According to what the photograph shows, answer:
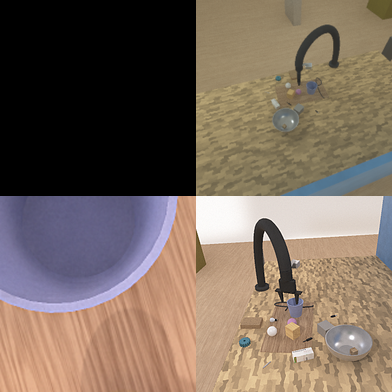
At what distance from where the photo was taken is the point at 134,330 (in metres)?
0.270

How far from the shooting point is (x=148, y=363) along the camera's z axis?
0.269m

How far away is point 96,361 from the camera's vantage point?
0.890ft

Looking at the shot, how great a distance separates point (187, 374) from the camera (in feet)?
0.879
